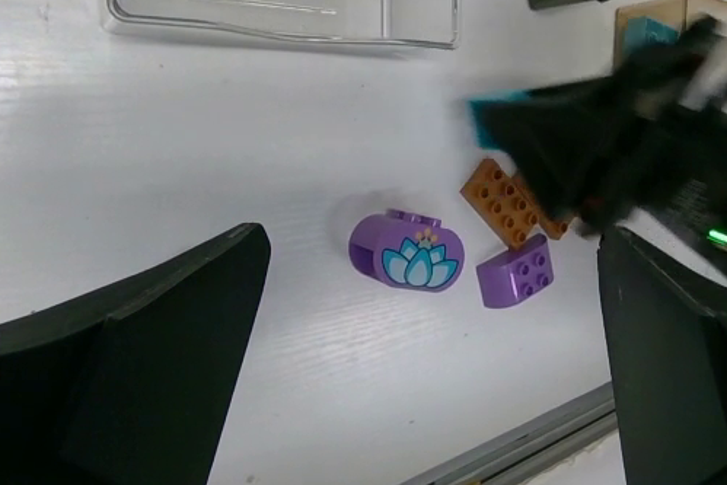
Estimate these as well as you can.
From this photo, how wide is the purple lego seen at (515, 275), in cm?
3.4 centimetres

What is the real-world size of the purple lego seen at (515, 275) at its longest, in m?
0.055 metres

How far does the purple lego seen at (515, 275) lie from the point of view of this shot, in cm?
38.9 centimetres

